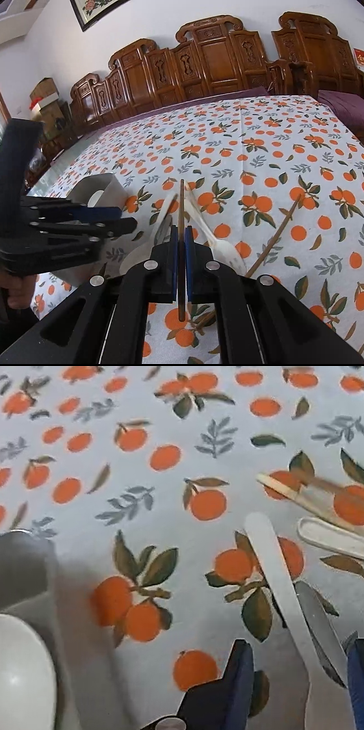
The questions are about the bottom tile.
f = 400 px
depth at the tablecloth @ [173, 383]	299 millimetres
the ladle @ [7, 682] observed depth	182 millimetres
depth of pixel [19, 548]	183 millimetres
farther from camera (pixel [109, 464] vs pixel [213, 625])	Pixel [109, 464]
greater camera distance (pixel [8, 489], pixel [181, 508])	Pixel [8, 489]
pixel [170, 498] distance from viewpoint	237 millimetres
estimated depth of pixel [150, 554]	219 millimetres
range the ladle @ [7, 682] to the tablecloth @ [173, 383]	239 millimetres
